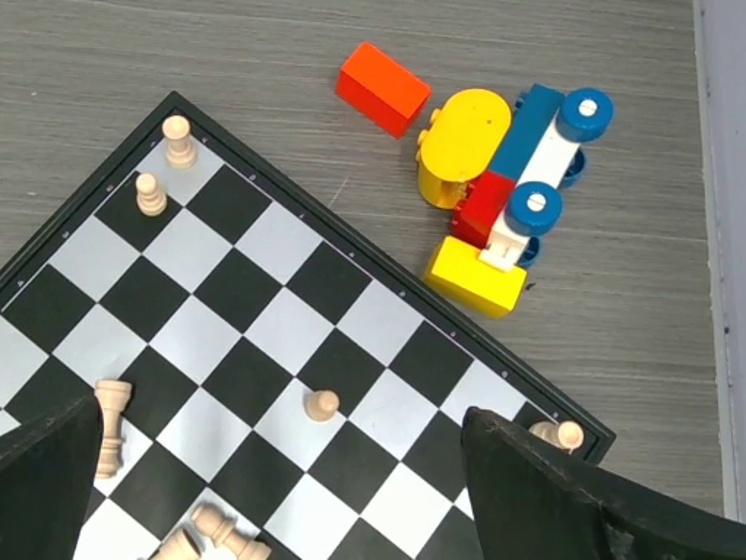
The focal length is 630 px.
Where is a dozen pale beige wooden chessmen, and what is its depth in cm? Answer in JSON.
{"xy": [114, 396], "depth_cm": 31.5}
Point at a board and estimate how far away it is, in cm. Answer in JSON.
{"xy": [227, 301], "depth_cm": 34.3}
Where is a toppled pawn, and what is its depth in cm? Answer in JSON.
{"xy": [214, 525], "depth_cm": 31.1}
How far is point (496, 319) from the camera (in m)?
0.37
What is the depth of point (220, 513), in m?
0.32
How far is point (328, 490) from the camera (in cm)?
32.8
